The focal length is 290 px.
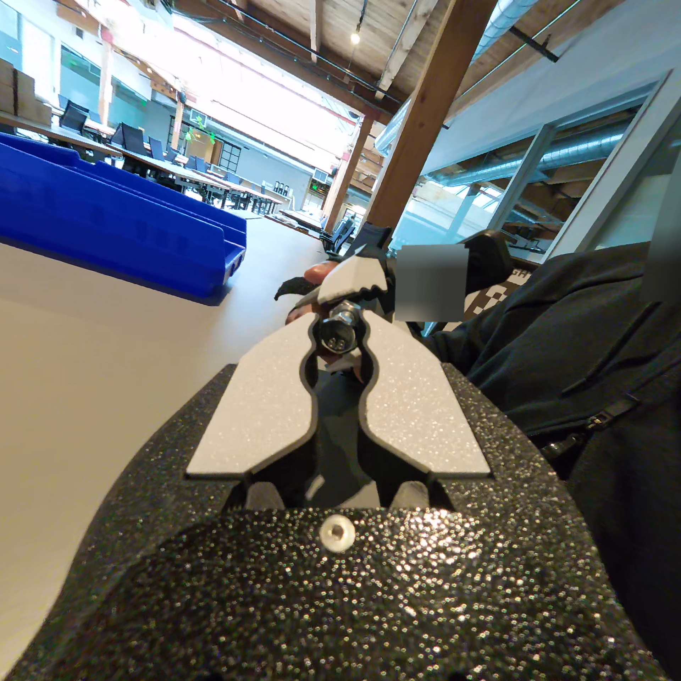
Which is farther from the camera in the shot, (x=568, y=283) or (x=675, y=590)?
(x=568, y=283)

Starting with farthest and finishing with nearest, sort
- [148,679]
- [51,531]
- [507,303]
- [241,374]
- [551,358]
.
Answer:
[507,303] → [551,358] → [51,531] → [241,374] → [148,679]

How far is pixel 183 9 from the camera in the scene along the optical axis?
13.894 feet

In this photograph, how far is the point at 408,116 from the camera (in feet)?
4.804

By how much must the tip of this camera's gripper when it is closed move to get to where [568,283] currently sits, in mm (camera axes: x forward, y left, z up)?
(188, -264, 56)

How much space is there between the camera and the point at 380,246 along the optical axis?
93.7 cm

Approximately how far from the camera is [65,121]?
4.089 metres

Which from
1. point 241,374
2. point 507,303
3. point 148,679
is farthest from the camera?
point 507,303

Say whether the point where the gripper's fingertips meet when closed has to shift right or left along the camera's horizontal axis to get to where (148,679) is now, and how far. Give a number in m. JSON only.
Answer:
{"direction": "left", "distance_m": 0.024}

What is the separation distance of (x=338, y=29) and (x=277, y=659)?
238.50 inches

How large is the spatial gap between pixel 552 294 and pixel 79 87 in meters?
7.984

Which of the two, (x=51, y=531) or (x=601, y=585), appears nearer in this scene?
(x=601, y=585)

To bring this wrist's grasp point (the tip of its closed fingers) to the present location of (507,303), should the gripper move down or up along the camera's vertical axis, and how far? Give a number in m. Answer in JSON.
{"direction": "up", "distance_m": 0.044}

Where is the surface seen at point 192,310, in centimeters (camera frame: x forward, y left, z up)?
(36.3, 18.8, 3.8)

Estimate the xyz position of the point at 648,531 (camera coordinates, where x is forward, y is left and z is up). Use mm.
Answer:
(162, -174, -108)

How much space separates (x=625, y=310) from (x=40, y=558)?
41.1 cm

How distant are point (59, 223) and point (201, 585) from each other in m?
0.462

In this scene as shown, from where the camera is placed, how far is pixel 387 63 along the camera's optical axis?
4.314 m

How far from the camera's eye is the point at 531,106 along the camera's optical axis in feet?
9.089

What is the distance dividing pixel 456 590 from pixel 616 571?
0.672ft

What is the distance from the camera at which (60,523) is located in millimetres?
130

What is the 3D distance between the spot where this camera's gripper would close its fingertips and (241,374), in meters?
0.065

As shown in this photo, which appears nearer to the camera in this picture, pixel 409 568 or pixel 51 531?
pixel 409 568

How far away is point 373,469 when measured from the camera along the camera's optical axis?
0.240ft

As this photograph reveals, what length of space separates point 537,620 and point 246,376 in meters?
0.081

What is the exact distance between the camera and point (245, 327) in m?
0.380

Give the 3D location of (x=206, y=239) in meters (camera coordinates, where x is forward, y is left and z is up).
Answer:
(0.362, 0.170, 0.128)
